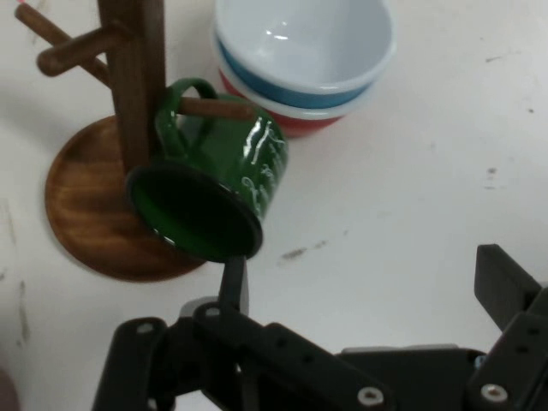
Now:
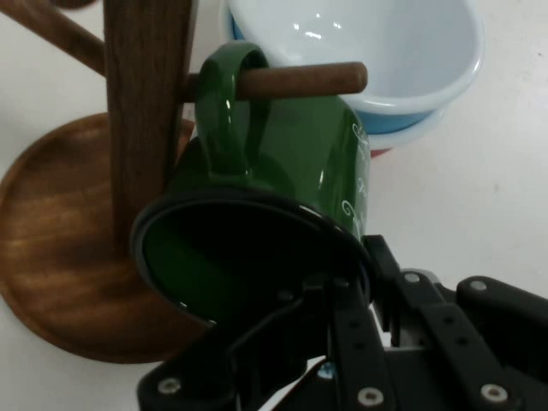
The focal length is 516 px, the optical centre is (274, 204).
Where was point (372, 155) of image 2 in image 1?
[329, 122]
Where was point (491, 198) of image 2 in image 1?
[433, 148]
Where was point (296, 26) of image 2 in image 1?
[268, 32]
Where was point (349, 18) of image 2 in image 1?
[309, 22]
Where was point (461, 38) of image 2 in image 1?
[385, 31]
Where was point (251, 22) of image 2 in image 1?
[229, 38]
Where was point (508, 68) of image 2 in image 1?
[451, 44]
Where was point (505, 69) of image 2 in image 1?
[449, 45]
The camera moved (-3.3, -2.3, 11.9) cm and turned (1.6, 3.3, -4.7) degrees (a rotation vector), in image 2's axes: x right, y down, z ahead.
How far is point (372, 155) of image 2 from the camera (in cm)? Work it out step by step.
In image 1: (329, 122)
Lens distortion: small
Corrected for the turn = (329, 122) rotated by (-1.6, -3.3, 4.7) degrees = (305, 141)
Disparity in x = 305 - 372 = -67 px
Pixels from centre = 305 - 274 = 31 px
Depth = (focal length * move right - pixels from centre * move ahead) / disparity = (516 * (-3.3) - 31 * 11.9) / (-67) = (-1702.8 - 368.9) / (-67) = -2071.7 / (-67) = 30.9 cm
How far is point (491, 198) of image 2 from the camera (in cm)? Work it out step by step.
In image 1: (433, 148)
Lens distortion: small
Corrected for the turn = (433, 148) rotated by (-1.6, -3.3, 4.7) degrees = (404, 175)
Disparity in x = 404 - 491 = -87 px
Pixels from centre = 404 - 274 = 130 px
Depth = (focal length * move right - pixels from centre * move ahead) / disparity = (516 * (-3.3) - 130 * 11.9) / (-87) = (-1702.8 - 1547) / (-87) = -3249.8 / (-87) = 37.4 cm
